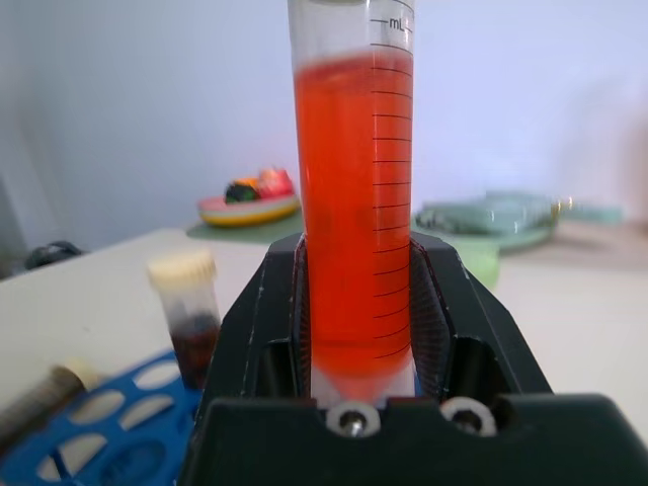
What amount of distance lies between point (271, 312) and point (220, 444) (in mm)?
22

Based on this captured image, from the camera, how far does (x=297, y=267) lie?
83 mm

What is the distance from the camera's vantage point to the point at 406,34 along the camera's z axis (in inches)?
3.26

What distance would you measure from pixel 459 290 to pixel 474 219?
1.537 feet

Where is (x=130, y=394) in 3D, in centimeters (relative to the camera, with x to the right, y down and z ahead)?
(-10.8, 8.7, 22.7)

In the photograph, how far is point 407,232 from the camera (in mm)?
91

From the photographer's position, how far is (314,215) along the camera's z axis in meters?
0.09

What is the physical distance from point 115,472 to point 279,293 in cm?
15.7

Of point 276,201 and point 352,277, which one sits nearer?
point 352,277

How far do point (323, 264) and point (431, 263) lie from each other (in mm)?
23

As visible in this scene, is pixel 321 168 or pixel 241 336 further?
pixel 321 168

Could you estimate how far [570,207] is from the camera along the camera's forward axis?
1.504 ft

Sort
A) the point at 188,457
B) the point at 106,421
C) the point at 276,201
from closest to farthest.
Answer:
the point at 188,457 < the point at 106,421 < the point at 276,201

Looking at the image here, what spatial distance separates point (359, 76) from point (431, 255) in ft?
0.13

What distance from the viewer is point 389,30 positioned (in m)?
0.08

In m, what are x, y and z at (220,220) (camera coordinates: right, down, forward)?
(-0.185, -0.041, 0.750)

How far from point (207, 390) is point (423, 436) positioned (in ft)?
0.11

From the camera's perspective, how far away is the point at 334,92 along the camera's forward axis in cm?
8.1

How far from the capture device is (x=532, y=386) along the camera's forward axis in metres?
0.06

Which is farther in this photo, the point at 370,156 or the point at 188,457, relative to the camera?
the point at 370,156

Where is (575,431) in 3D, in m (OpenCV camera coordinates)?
(0.035, 0.026, 0.053)

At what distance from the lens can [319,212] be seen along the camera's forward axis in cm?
8.7

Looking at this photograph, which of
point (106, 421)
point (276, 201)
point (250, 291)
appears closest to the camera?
point (250, 291)
